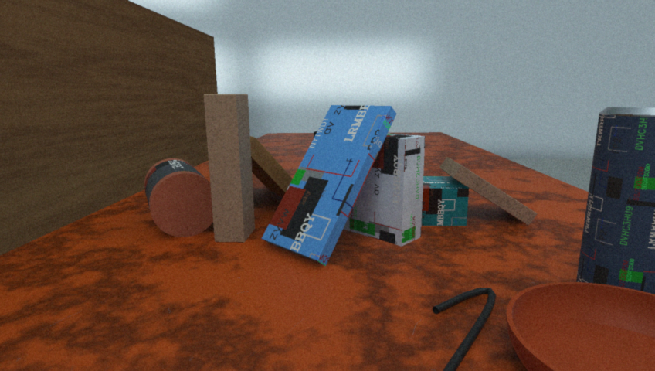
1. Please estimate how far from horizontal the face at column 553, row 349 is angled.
0°
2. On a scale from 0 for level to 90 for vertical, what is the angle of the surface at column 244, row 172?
90°
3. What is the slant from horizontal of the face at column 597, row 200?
90°
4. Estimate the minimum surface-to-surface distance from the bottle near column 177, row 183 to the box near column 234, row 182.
0.2 in
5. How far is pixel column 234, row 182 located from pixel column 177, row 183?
2.5 in
